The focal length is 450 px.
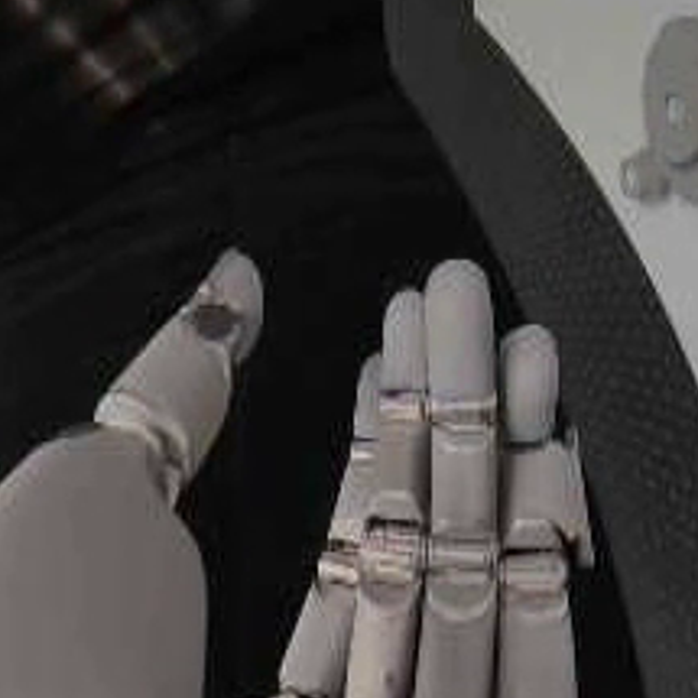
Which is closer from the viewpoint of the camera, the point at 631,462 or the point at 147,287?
the point at 631,462

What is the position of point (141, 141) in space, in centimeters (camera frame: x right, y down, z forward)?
(-58.8, -52.0, 119.4)

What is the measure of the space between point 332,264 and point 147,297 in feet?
1.43

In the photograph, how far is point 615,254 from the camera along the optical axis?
0.25 m

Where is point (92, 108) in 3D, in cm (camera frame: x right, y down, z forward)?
(-70.9, -60.0, 110.9)

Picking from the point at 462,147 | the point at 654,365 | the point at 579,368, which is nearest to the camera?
the point at 654,365

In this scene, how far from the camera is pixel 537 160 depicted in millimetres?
338

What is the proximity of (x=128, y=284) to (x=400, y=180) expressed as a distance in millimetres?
664

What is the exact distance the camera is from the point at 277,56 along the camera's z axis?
1101 mm

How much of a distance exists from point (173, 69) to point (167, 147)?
0.602ft

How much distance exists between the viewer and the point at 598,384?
306 millimetres

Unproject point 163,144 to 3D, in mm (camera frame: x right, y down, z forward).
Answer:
(-507, -492, 1178)

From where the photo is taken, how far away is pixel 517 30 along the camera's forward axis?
0.30 metres

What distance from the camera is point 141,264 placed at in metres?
1.02

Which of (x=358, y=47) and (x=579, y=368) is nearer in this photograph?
(x=579, y=368)

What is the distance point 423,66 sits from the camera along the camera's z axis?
603 mm

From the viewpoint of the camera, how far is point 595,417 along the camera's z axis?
0.32 m

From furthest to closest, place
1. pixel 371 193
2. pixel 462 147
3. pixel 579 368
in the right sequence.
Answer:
pixel 371 193 > pixel 462 147 > pixel 579 368

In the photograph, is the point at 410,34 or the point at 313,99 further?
the point at 313,99

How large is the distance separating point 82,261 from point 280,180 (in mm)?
589

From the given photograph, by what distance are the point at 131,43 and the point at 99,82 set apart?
14.6cm

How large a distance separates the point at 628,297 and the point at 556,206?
97 millimetres

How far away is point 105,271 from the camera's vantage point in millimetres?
1048
